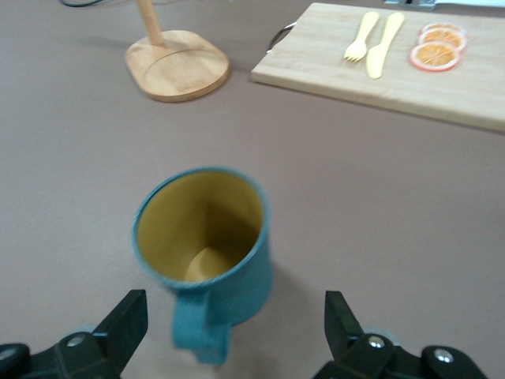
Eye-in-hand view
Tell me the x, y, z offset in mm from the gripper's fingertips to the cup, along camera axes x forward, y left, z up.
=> (82, 33, 33)
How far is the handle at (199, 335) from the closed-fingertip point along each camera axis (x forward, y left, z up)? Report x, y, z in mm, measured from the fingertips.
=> (-10, 18, -10)
